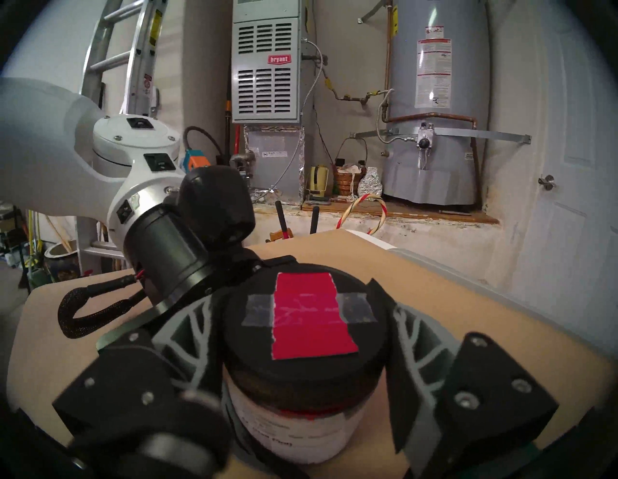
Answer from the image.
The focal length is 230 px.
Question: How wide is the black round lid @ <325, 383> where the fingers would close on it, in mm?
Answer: 59 mm.

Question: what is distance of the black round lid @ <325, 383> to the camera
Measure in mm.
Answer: 67 mm.

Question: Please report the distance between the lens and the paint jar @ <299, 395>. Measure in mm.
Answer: 68 mm.

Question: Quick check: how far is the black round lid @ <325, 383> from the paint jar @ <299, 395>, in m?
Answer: 0.009 m.

